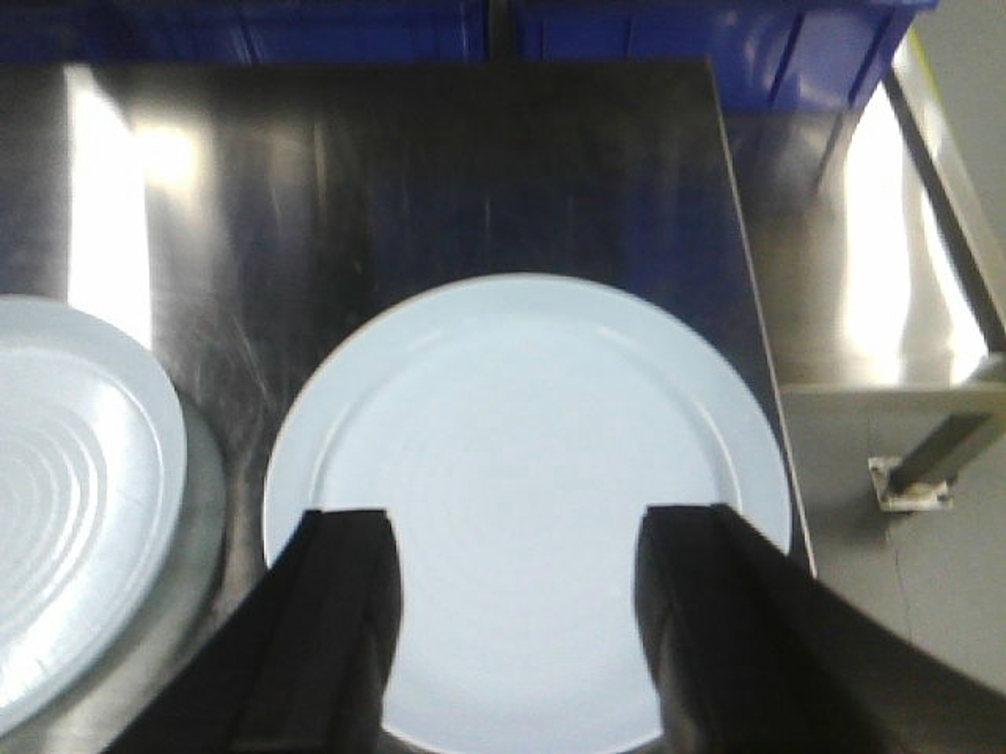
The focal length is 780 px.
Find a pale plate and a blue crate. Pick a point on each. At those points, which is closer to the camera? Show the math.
Pale plate: pixel (514, 412), depth ≈ 31.1 cm
Blue crate: pixel (780, 54), depth ≈ 92.2 cm
Compare the depths: 31.1 < 92.2
Answer: pale plate
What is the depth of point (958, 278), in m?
0.841
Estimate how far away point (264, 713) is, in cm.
7.4
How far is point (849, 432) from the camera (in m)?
1.127
